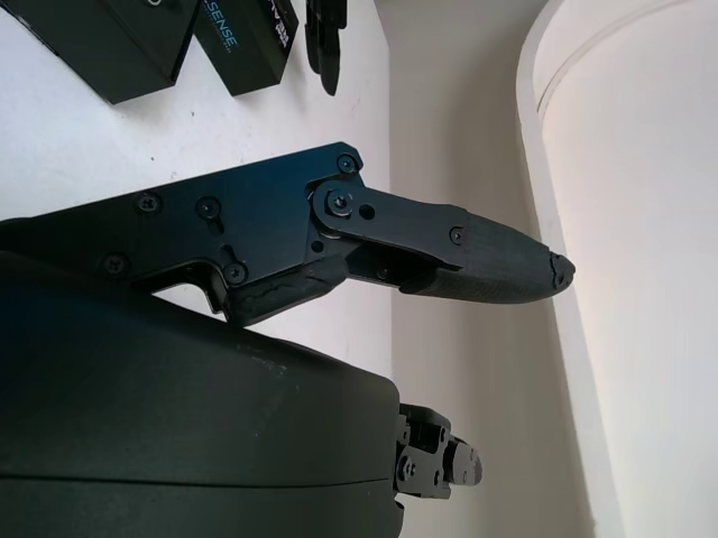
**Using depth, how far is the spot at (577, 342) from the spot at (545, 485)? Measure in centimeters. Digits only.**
17.5

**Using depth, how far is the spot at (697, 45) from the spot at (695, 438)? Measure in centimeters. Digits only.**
67.5

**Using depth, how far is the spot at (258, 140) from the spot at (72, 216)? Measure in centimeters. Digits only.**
33.7

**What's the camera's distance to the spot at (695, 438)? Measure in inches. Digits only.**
21.7

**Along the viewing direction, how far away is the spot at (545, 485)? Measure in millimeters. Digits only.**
517

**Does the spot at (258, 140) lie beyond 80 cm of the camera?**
Nope

